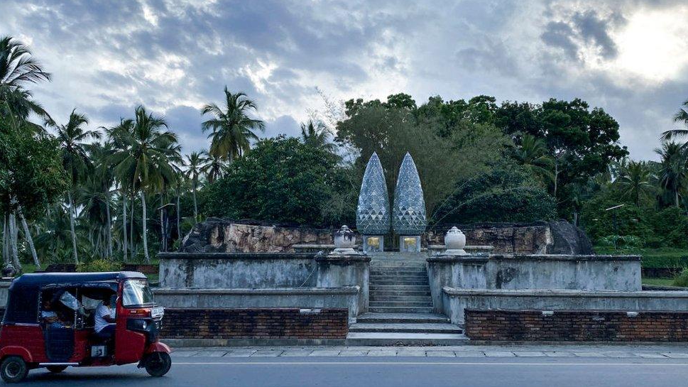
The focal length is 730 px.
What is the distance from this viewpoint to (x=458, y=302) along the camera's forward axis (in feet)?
61.5

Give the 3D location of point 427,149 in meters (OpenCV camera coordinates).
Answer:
(4.60, -2.44, 40.35)

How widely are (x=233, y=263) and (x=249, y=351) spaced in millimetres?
10124

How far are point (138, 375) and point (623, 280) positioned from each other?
59.8 feet

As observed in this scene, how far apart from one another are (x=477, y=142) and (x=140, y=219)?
39873 millimetres

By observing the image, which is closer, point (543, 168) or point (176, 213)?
point (543, 168)

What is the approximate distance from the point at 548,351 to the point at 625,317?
7.68 feet

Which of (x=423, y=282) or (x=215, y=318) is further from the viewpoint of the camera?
(x=423, y=282)

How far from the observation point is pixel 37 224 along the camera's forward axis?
71518 mm

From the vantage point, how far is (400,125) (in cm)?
4129

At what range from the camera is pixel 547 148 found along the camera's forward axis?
5696cm

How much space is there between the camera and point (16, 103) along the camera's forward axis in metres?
37.4

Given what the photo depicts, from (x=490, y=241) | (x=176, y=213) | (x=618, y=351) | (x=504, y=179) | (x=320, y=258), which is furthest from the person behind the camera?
(x=176, y=213)

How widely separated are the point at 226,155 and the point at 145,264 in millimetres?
17638

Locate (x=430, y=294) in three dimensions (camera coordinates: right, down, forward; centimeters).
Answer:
(270, 315, 2275)

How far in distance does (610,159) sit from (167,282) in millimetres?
41333

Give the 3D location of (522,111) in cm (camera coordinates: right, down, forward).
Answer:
(1424, -653, 5827)

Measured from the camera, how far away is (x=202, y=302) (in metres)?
18.3

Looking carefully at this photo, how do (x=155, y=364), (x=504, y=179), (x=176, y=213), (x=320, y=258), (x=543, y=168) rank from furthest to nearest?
1. (x=176, y=213)
2. (x=543, y=168)
3. (x=504, y=179)
4. (x=320, y=258)
5. (x=155, y=364)

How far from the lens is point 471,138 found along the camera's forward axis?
151 ft

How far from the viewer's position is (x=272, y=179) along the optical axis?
42400mm

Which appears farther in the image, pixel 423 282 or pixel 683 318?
pixel 423 282

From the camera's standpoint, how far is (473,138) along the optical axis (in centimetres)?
4604
